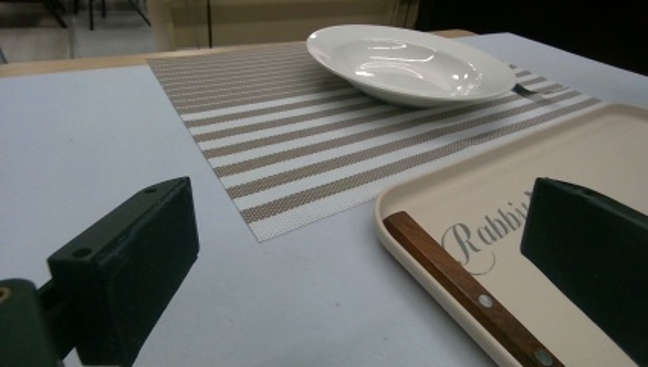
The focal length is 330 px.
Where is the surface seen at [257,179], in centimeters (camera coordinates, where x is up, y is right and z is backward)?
(0.3, -4.3, -21.7)

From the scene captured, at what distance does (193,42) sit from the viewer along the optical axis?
137.9cm

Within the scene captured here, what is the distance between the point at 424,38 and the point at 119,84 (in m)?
0.347

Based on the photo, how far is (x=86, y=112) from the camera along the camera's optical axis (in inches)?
10.23

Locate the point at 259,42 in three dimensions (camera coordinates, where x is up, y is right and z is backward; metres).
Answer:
(0.669, -0.307, -1.562)

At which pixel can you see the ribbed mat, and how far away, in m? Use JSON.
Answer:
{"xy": [306, 138], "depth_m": 0.261}

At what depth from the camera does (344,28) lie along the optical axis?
0.402 meters

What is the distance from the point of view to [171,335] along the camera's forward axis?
0.135 metres

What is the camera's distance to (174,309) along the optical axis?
144 mm

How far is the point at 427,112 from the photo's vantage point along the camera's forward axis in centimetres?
32.3

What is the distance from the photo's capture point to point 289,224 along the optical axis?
0.620 feet

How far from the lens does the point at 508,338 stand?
133mm

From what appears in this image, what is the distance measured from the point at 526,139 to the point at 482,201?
102 millimetres

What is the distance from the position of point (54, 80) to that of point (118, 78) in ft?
0.167

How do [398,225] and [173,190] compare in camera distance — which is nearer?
[173,190]

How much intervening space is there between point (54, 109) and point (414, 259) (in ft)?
0.955

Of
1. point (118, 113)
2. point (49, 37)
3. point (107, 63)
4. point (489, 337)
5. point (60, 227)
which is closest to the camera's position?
point (489, 337)

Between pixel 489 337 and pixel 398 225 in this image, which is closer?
pixel 489 337

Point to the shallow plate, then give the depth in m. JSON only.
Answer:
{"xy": [410, 61], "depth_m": 0.405}

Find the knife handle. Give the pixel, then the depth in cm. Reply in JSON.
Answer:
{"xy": [466, 288], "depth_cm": 14.9}
